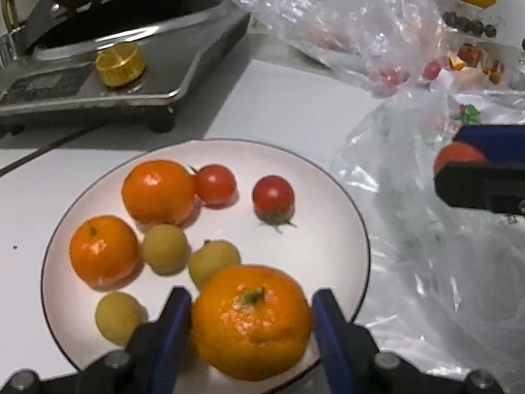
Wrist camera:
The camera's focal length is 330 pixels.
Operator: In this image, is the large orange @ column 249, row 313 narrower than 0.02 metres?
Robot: No.
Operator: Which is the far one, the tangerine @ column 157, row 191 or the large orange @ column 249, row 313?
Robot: tangerine
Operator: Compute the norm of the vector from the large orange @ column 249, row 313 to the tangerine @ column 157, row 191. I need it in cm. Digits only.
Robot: 10.2
